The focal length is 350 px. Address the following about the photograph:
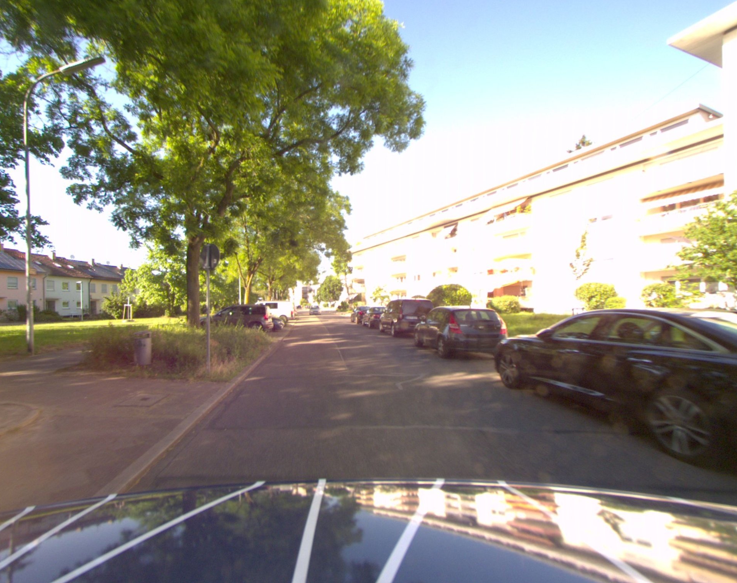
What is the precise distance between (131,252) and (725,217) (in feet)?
95.4

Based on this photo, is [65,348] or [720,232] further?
[720,232]

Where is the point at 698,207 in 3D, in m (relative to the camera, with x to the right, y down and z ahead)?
(24.73, -6.26, 30.68)

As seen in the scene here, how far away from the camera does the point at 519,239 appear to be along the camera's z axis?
39502mm

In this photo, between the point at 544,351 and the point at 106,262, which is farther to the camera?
the point at 106,262

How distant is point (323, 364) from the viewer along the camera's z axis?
381 inches

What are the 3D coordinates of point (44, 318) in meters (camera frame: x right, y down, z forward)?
(-37.32, 3.01, 35.32)

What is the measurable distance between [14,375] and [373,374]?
8564mm

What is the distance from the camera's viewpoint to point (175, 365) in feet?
24.6

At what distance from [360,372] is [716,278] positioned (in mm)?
22636

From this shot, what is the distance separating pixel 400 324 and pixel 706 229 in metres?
19.6

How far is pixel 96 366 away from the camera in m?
7.72

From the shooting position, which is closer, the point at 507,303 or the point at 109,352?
the point at 109,352

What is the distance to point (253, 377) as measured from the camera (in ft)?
26.7

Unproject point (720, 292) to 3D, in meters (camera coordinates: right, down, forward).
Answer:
(22.56, 0.14, 26.21)

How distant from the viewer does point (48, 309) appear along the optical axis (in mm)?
38759

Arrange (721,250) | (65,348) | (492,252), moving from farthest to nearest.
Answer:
1. (492,252)
2. (721,250)
3. (65,348)

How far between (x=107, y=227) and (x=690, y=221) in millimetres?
32675

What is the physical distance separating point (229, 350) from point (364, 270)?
2394 inches

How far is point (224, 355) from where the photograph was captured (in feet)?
27.1

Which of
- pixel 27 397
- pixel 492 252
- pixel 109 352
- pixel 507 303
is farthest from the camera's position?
pixel 492 252

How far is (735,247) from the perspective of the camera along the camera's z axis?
2092 cm

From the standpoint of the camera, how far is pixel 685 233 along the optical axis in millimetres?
27027
